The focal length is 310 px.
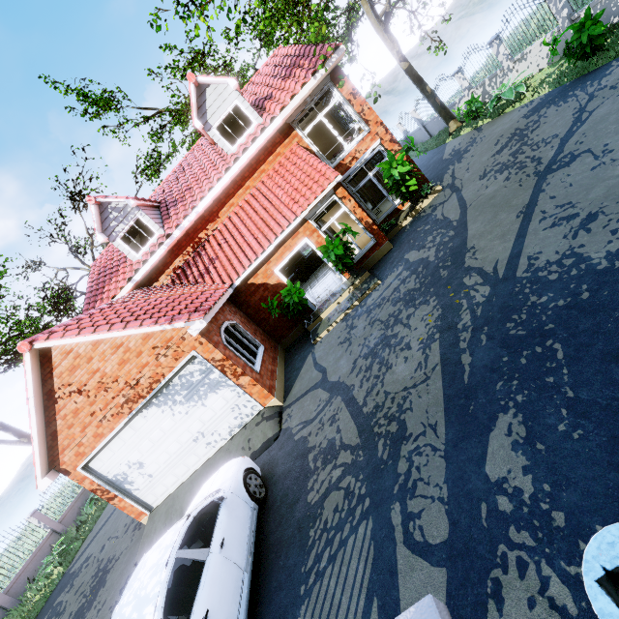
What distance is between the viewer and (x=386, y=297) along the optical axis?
8883 mm

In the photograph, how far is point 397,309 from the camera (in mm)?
7840

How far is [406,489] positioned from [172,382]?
676 centimetres

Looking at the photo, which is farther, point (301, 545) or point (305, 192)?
point (305, 192)

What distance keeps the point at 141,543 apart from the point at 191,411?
4042 millimetres

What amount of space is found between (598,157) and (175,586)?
10.5 meters

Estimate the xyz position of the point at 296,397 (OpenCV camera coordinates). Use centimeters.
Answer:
(-36, 244, 852)

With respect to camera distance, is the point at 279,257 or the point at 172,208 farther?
the point at 172,208

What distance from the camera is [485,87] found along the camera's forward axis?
1684cm

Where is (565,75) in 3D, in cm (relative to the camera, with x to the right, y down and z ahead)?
(919, -839, 1112)

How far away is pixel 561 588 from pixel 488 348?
288cm

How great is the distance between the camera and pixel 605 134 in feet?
21.3

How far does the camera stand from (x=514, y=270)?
18.3 feet

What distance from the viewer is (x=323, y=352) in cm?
941

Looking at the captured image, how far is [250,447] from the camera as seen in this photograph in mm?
8094

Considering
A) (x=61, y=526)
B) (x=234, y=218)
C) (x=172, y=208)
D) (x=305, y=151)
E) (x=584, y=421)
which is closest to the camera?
(x=584, y=421)

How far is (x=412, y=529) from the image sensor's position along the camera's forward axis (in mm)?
3611

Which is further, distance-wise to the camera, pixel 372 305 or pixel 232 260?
pixel 232 260

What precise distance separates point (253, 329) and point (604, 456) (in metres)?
9.97

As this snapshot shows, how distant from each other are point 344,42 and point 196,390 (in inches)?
916

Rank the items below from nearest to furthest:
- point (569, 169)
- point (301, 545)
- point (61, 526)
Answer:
point (301, 545) < point (569, 169) < point (61, 526)

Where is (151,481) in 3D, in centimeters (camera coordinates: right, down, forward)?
(-479, 520, 938)

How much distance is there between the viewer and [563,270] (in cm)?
472
